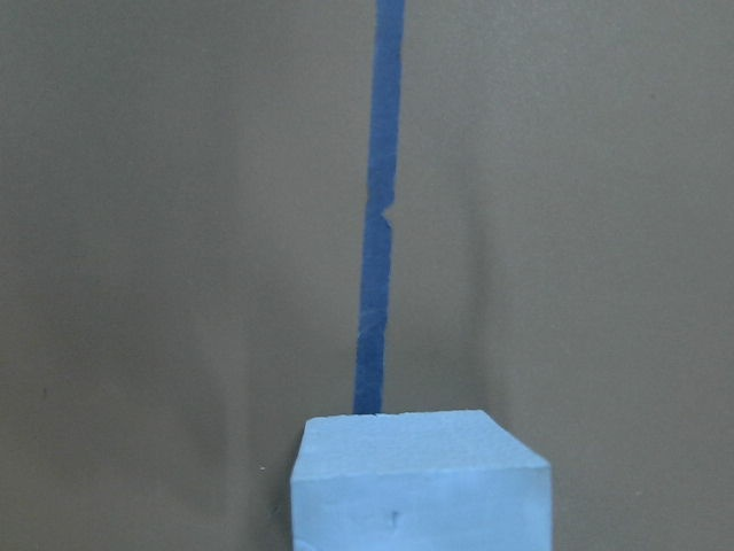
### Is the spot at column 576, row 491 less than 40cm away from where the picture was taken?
yep

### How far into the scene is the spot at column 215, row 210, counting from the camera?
The spot at column 215, row 210 is at a depth of 17.9cm.

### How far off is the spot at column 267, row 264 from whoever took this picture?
The picture puts the spot at column 267, row 264 at a depth of 17.9cm.

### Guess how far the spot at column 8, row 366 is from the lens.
The camera sees the spot at column 8, row 366 at a depth of 17.5cm.

